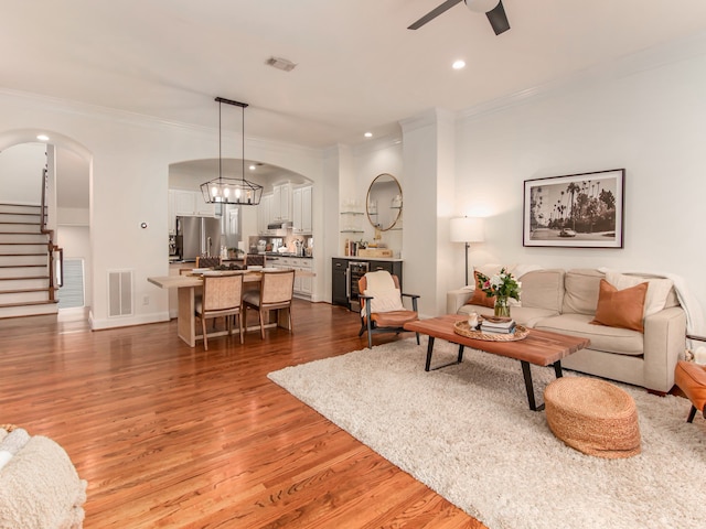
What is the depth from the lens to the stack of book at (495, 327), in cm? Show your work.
Edges: (480, 325), (515, 327)
True size across the line of sight ≈ 28.9 cm
Size in pixels = √((515 - 480)² + (327 - 325)²) = 35 px
Focal length ≈ 390 px
Depth = focal length × true size / size in pixels = 390 × 28.9 / 35 = 322.0 cm
